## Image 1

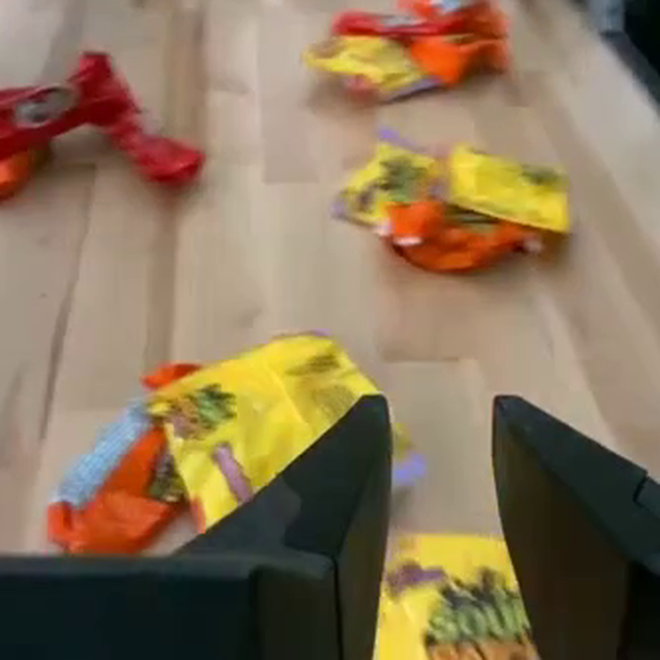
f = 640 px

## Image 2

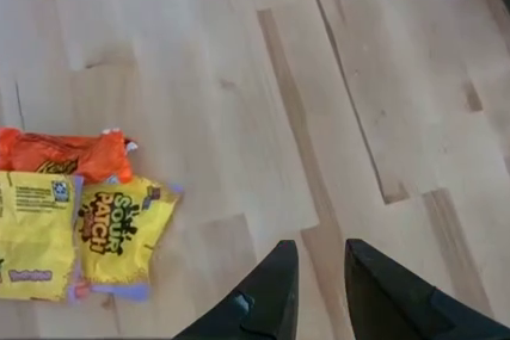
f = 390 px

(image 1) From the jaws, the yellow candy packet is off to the right as seen in the photo.
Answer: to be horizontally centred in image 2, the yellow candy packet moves right.
